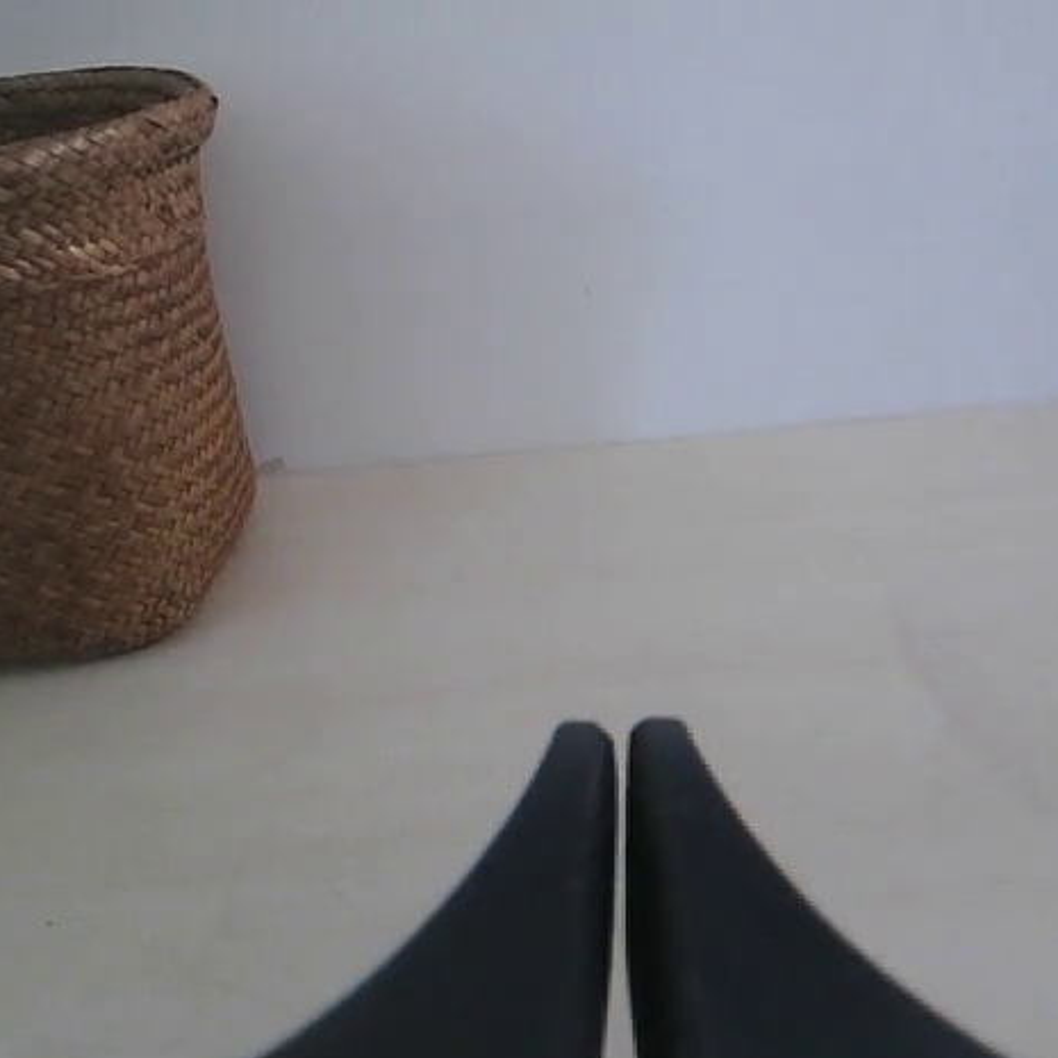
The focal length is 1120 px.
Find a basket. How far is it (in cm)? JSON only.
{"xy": [78, 465], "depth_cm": 48.2}
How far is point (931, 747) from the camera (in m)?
0.425
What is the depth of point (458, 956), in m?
0.073
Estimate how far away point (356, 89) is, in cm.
57.8
